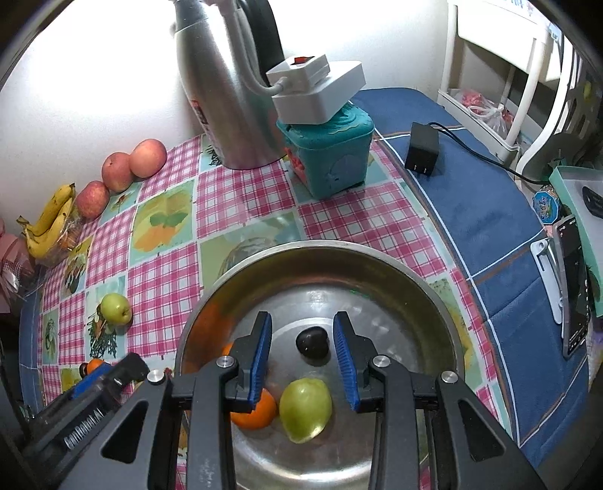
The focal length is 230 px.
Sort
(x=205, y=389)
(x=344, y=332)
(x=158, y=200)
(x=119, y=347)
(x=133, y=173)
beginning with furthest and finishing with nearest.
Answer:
(x=133, y=173) > (x=158, y=200) > (x=119, y=347) > (x=344, y=332) > (x=205, y=389)

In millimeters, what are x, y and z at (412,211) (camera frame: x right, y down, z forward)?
(121, -51, 225)

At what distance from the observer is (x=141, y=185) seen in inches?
13.03

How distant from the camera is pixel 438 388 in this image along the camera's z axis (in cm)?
6.0

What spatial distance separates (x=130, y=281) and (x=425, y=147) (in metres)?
0.40

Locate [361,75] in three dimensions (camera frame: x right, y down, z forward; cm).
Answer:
(6.5, -19.3, 18.1)

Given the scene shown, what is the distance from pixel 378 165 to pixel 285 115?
141mm

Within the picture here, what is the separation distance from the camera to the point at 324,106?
15.2 cm

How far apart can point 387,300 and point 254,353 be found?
135 millimetres

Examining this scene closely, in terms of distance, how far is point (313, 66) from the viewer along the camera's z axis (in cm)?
13.1

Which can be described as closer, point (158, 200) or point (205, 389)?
point (205, 389)

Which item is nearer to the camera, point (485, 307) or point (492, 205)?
point (485, 307)

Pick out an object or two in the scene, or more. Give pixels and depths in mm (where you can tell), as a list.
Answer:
- orange (258, 413)
- black adapter (422, 153): 219 mm
- white power strip (320, 89): 143 mm
- steel bowl (377, 264): 177 mm
- green apple (306, 410): 133 mm
- dark plum (312, 342): 167 mm

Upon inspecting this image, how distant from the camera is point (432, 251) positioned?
20.2cm

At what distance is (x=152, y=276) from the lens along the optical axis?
24.1cm

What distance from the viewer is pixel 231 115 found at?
0.22 meters

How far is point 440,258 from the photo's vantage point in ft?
0.65

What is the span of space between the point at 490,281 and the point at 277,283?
21.8 centimetres
